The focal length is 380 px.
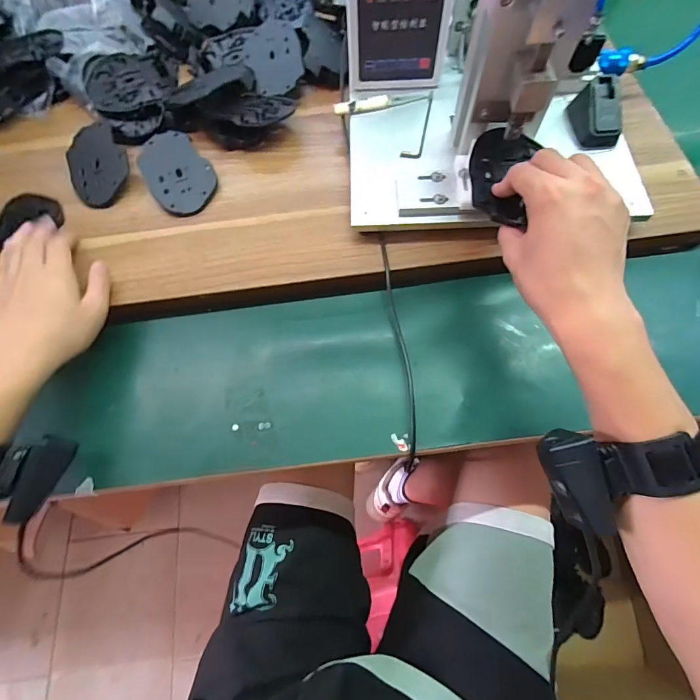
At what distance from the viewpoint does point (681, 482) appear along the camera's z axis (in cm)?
23.5

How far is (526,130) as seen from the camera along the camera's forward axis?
0.367m

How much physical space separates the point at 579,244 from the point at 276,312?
27.9 centimetres

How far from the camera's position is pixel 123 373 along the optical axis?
0.404m

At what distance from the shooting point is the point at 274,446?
1.198ft

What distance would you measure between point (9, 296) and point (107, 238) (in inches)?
4.47

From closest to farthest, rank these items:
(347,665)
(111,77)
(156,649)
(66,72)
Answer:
(347,665)
(111,77)
(66,72)
(156,649)

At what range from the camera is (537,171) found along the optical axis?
0.920ft

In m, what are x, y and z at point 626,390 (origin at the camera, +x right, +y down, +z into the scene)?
(0.182, 0.027, 0.249)

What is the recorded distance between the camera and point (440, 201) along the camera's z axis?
38.4 centimetres

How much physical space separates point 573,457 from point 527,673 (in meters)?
0.318

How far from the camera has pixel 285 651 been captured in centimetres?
39.2

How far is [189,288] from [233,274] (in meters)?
0.050

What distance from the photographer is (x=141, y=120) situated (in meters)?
0.487

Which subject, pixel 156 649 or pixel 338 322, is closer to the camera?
pixel 338 322

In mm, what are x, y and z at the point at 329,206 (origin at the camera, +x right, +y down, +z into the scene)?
(-24, -166, 440)

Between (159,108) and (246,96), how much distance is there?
0.368 feet

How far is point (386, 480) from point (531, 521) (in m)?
0.520

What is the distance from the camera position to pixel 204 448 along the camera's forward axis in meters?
0.367

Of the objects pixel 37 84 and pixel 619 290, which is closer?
pixel 619 290

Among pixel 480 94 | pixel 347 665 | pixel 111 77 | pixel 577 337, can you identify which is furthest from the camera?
pixel 111 77

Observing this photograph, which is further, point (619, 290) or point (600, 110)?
point (600, 110)

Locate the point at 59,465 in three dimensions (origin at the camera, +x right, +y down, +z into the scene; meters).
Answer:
(-0.255, 0.102, 0.335)
